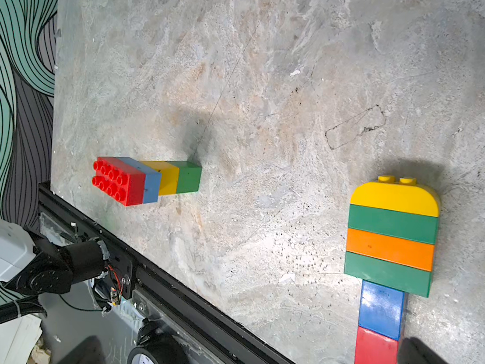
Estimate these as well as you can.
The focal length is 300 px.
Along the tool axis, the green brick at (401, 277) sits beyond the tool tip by 11.5 centimeters.
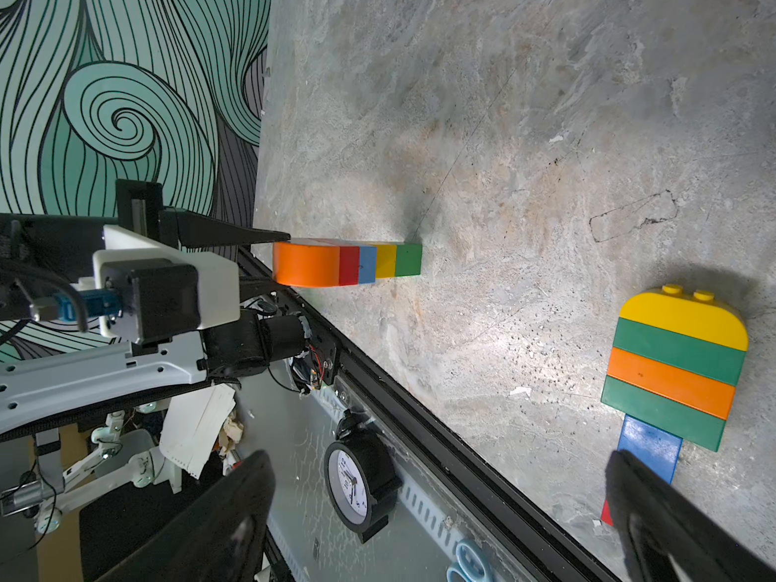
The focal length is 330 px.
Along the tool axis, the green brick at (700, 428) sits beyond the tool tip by 7.8 centimeters.
